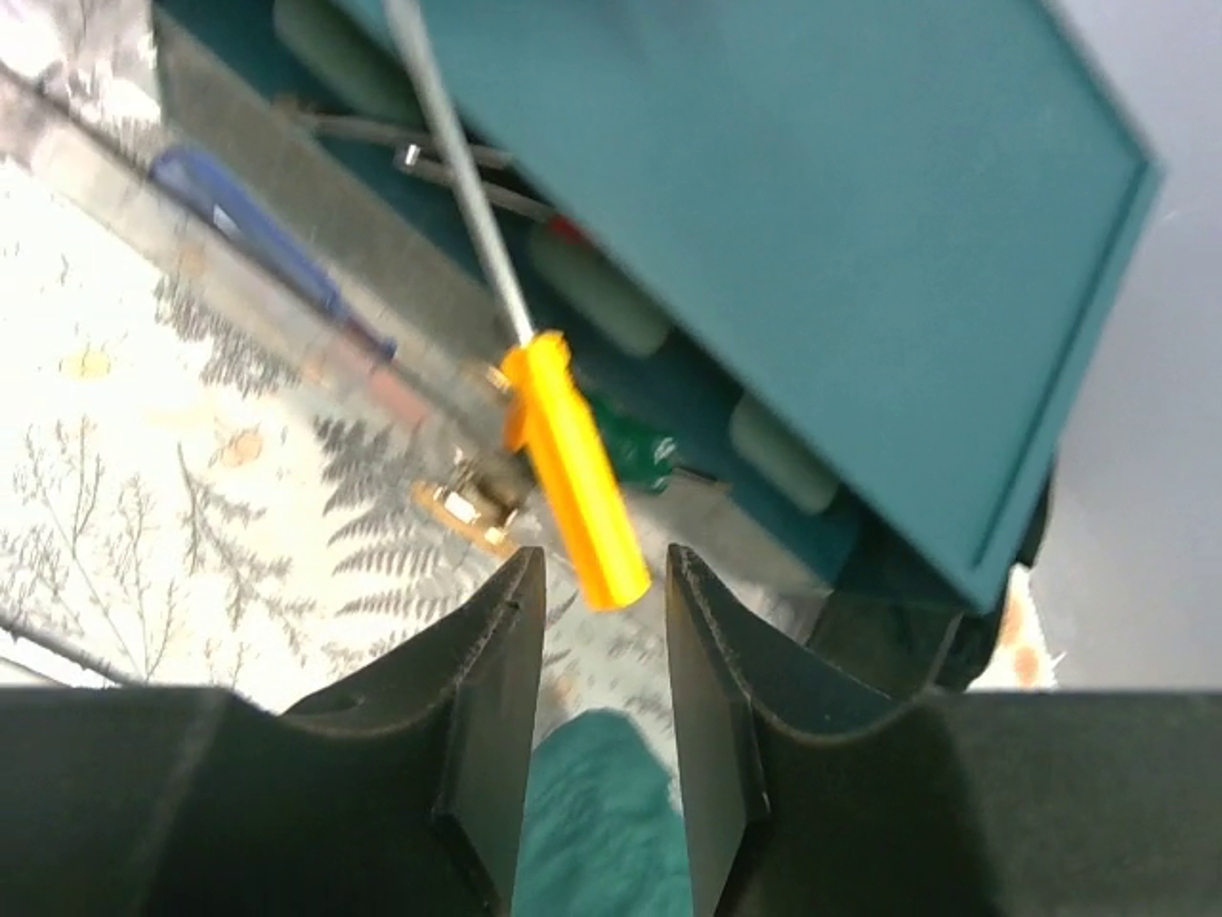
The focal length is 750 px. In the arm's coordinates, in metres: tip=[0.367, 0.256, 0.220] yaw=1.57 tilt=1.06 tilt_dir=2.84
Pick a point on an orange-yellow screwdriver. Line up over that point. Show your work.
Orange-yellow screwdriver: at (575, 480)
Going straight down, the gripper lands at: (394, 555)
Offset right in the picture ≈ 0.005 m
Offset up in the picture ≈ 0.019 m
Picture right, in the arm's axes = (cos(yaw), sin(yaw)) = (cos(1.57), sin(1.57)) = (0.001, 1.000)
Picture up, in the arm's axes = (-sin(yaw), cos(yaw)) = (-1.000, 0.001)
Move = offset right × picture right + offset up × picture up = 0.005 × (0.001, 1.000) + 0.019 × (-1.000, 0.001) = (-0.019, 0.005) m
New position = tip + move = (0.367, 0.256) + (-0.019, 0.005) = (0.348, 0.261) m
Distance to move = √((-0.019)² + 0.005²) = 0.01965 m
Lined up before moving (within 0.02 m)? 0.01965 < 0.02, so yes
